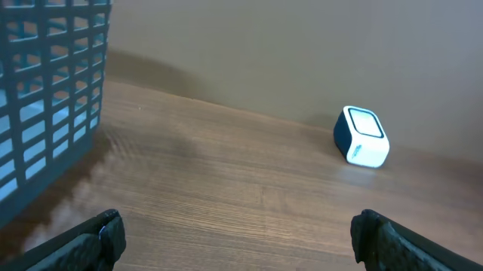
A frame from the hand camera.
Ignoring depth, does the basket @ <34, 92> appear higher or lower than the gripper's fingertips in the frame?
higher
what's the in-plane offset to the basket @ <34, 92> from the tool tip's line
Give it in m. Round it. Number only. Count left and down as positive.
+0.18, -0.01
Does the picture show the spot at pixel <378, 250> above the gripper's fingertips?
no
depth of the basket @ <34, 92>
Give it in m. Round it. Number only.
0.21
